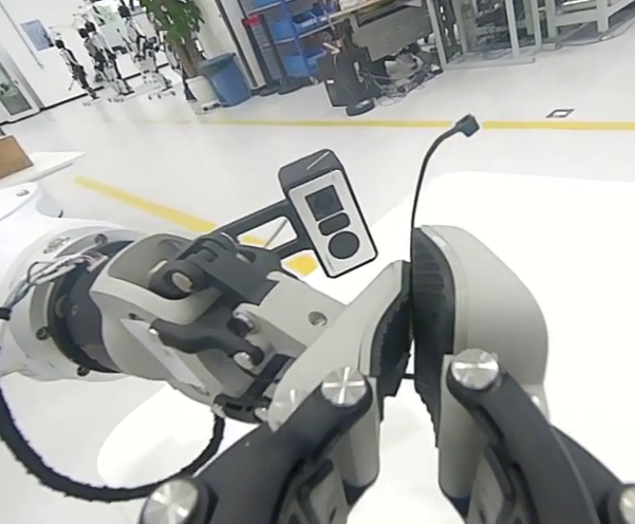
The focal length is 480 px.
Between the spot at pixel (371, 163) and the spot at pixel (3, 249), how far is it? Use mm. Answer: About 2618 mm
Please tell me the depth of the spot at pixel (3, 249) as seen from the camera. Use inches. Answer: About 9.9 in
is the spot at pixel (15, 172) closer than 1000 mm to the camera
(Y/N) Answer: N
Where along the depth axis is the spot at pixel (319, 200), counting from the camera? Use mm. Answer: About 255 mm
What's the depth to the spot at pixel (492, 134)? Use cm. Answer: About 253.4 cm
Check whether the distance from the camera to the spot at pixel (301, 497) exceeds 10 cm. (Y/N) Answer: N
